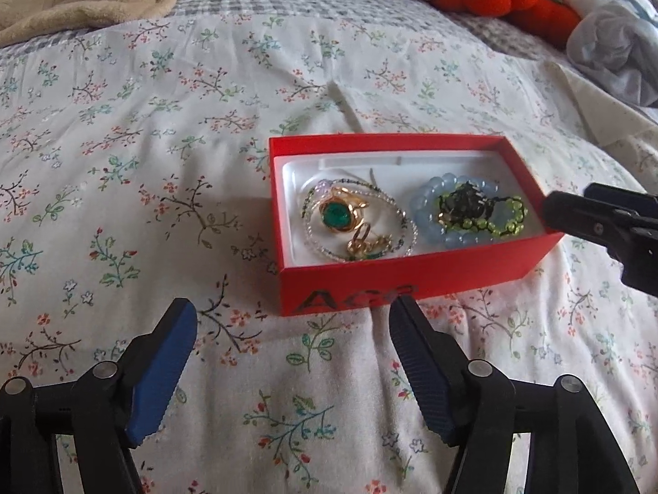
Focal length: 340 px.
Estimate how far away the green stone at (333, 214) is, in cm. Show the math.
True span ≈ 1.7 cm
Endpoints: (321, 211), (351, 220)
Span in pixels = √((351 − 321)² + (220 − 211)²) = 31 px
Depth = focal length × true span ÷ span in pixels = 340 × 1.7 ÷ 31 = 18.6 cm
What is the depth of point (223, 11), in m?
0.395
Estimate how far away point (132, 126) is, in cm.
29.2
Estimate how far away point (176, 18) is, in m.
0.368
